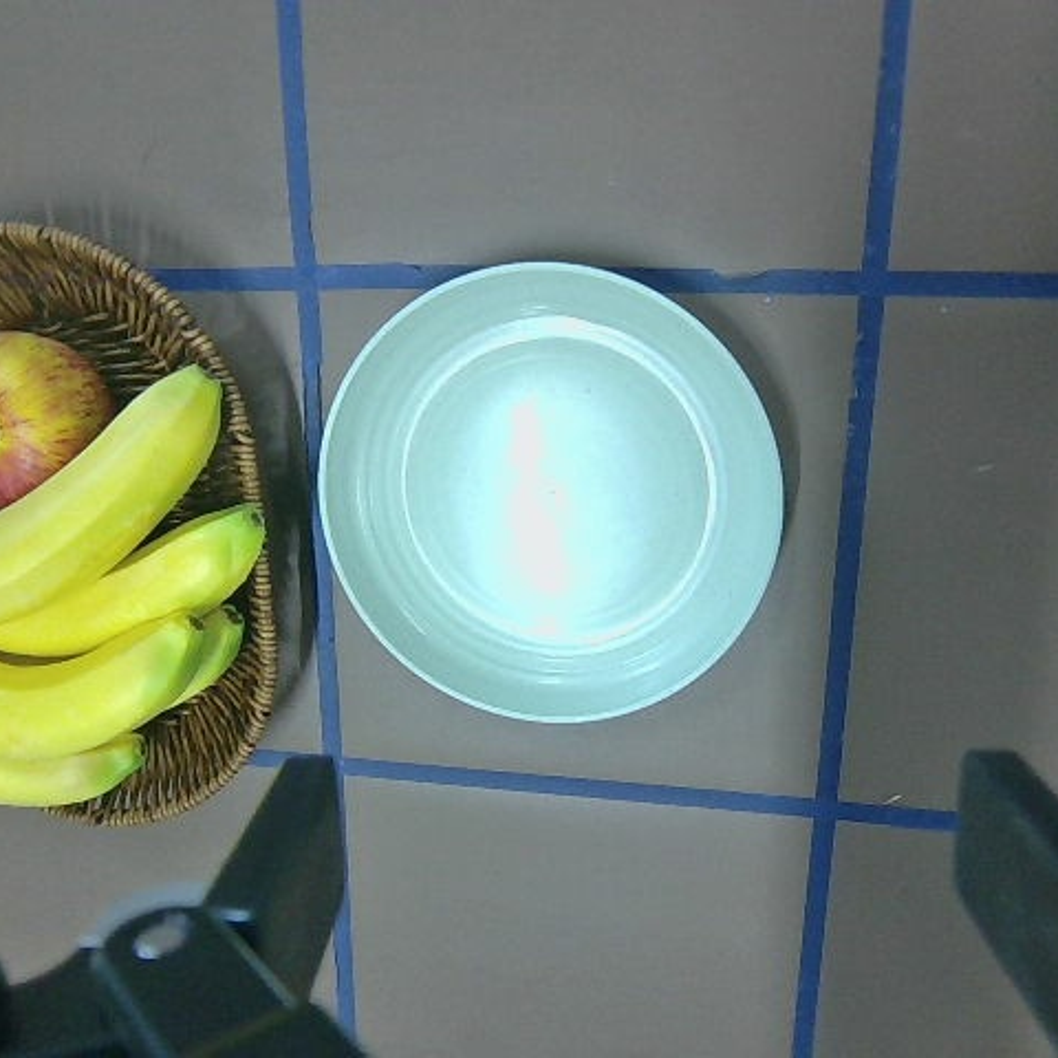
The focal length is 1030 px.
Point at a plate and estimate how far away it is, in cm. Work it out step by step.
Pixel: (552, 501)
Edges: (340, 387), (760, 597)
Size in the image = √((760 - 340)² + (597 - 387)²) = 470 px
True size ≈ 19.7 cm
Distance = focal length · true size / size in the image = 1030 · 19.7 / 470 = 43.2 cm
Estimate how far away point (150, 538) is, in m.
0.448
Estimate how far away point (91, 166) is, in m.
0.452
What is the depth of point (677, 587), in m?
0.447
